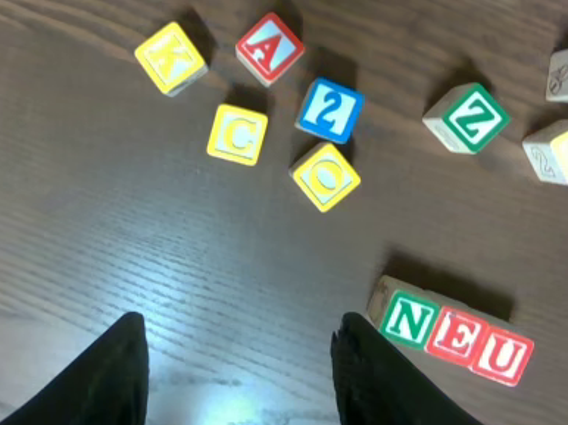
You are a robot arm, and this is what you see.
If the green-edged cube at (411, 318) were moved halfway toward the yellow-faced cube at (325, 177), would it then be right of the yellow-faced cube at (325, 177) in the camera's view?
Answer:
Yes
From the camera's view, which side of the yellow-faced cube at (325, 177) should I push, right or left, to slide it away from the green-edged cube at (411, 318)?
Answer:
Right
